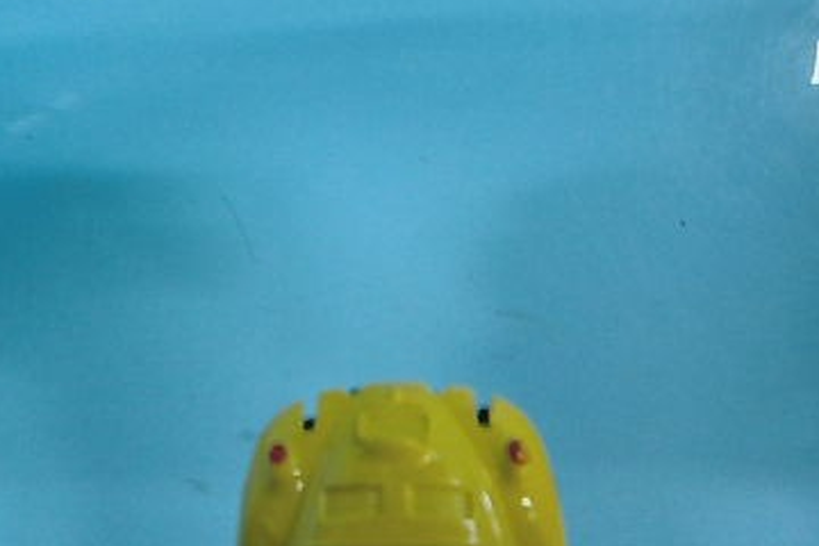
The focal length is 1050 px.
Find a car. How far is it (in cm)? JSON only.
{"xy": [406, 526], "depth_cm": 12.7}
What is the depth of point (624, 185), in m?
0.219
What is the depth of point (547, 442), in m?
0.230
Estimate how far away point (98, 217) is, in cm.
22.6
